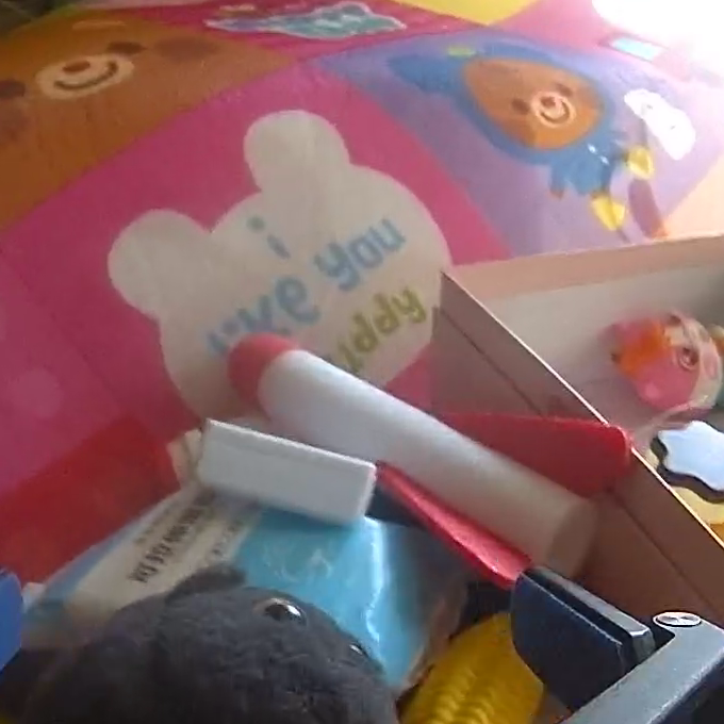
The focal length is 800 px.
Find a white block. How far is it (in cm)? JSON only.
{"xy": [285, 471], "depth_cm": 21.0}
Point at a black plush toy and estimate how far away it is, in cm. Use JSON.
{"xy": [228, 678], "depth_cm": 12.6}
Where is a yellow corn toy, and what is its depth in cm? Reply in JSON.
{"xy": [473, 704], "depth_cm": 17.4}
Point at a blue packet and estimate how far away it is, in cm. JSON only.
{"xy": [323, 571], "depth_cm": 19.9}
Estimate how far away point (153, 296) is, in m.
0.338
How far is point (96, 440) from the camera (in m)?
0.316
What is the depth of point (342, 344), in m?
0.346
